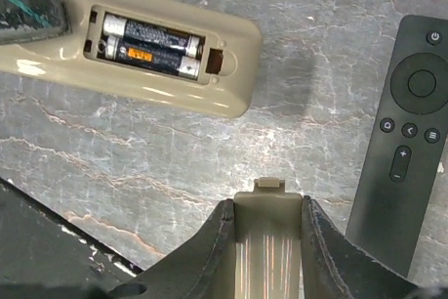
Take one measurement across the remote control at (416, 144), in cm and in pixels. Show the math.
Actual size ~ 3.7 cm
Edge pixels: (371, 133), (441, 151)
Size in the image = sqrt((441 - 371)**2 + (151 - 133)**2) = 72 px
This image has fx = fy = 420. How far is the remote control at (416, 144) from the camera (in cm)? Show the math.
Distance from the camera = focal length * actual size / size in the image = 420 * 3.7 / 72 = 21.6 cm
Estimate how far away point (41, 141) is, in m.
0.314
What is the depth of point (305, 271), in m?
0.121
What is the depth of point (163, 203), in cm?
28.5
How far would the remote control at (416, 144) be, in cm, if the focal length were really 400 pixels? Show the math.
Distance from the camera = focal length * actual size / size in the image = 400 * 3.7 / 72 = 20.6 cm
